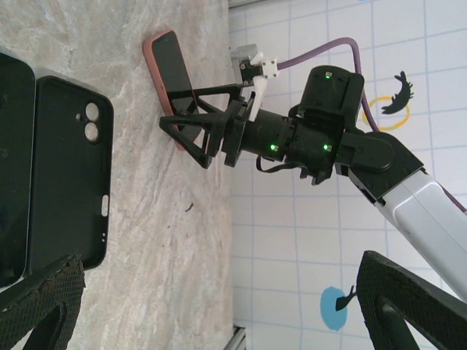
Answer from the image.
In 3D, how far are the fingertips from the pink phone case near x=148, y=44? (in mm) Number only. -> 312
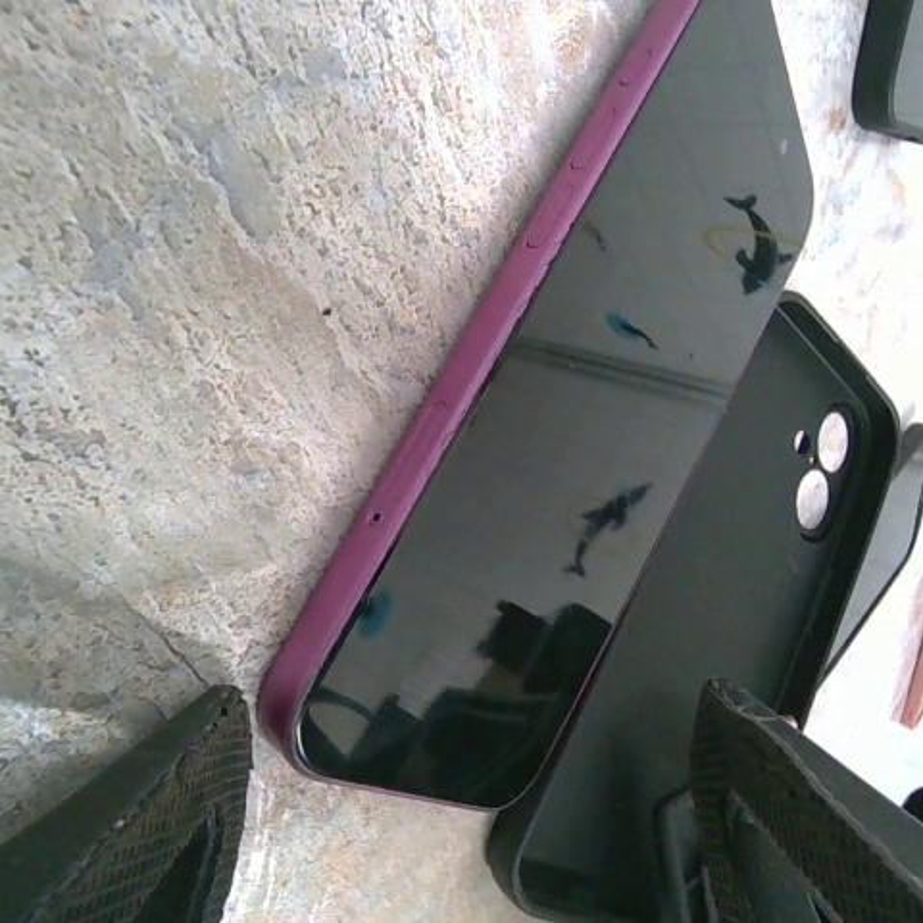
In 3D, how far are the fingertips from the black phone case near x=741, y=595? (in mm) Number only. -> 121
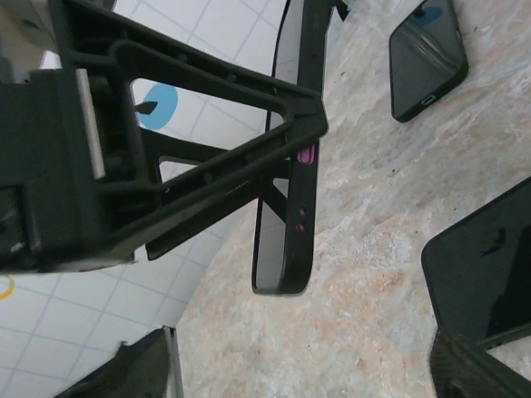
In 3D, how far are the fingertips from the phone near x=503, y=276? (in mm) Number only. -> 132
